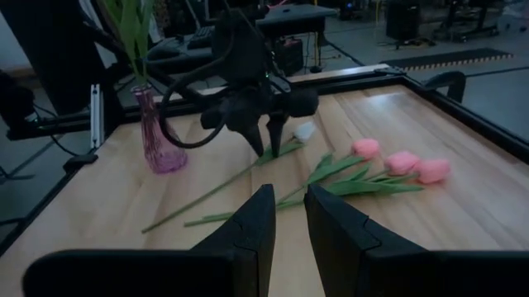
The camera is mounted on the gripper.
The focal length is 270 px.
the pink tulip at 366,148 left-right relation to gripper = right
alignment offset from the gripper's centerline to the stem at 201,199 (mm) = 107 left, 150 down
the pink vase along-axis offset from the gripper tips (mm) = 321
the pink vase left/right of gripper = left
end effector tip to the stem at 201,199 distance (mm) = 306
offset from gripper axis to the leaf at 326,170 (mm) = 78 right, 115 down
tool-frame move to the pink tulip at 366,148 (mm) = 145 right, 90 down, 299 forward
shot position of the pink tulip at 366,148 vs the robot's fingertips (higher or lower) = higher
